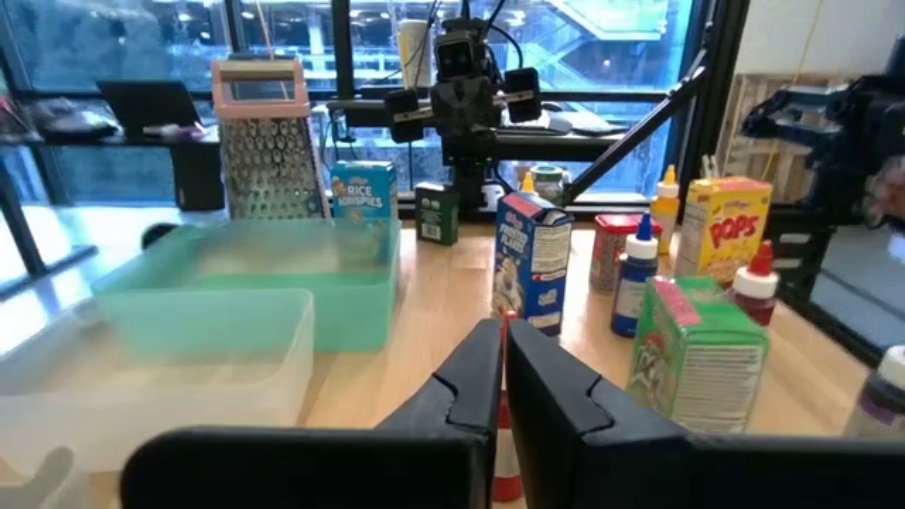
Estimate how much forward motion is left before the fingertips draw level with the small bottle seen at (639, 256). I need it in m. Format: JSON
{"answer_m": 0.290}
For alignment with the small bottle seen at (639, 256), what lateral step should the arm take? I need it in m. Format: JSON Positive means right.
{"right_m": 0.153}
